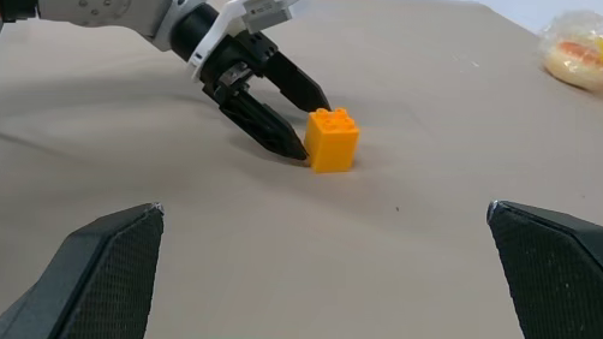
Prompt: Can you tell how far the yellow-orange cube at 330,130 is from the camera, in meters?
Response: about 0.343 m

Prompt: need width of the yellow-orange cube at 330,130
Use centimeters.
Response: about 3.9 cm

